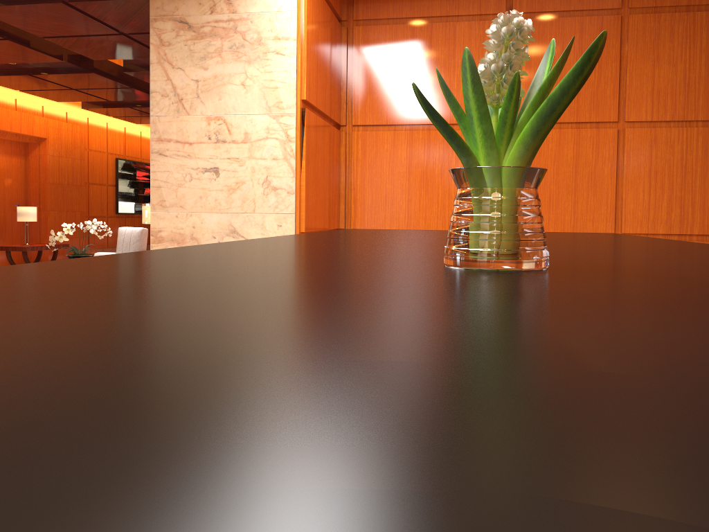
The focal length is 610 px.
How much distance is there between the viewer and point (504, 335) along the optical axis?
0.27 metres

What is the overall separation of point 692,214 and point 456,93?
1.88 metres

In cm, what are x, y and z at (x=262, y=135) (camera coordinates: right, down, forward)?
(-56, -64, 370)

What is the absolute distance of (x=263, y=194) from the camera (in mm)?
3720

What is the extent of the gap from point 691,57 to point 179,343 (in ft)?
16.1

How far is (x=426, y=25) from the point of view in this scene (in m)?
4.60

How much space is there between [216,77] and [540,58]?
7.68 feet

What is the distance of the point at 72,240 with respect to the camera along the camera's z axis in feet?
45.7

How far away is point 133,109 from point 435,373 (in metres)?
13.4

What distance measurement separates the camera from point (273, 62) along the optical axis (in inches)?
145

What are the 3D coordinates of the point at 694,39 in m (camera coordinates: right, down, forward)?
(2.37, -1.41, 4.29)

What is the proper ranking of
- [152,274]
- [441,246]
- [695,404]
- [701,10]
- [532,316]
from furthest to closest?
[701,10]
[441,246]
[152,274]
[532,316]
[695,404]

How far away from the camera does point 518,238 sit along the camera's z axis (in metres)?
0.59

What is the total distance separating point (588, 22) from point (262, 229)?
278 centimetres

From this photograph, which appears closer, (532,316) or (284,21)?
(532,316)

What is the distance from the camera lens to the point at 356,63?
4.71 metres

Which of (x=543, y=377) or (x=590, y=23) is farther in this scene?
(x=590, y=23)

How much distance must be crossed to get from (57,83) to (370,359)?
11.3 meters

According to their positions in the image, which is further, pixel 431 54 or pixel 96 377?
pixel 431 54

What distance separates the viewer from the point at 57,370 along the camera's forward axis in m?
0.20

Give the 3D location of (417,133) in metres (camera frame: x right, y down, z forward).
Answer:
(0.47, -0.82, 4.65)

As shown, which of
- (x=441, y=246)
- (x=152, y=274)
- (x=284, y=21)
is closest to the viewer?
(x=152, y=274)

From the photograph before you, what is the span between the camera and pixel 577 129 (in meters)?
4.45
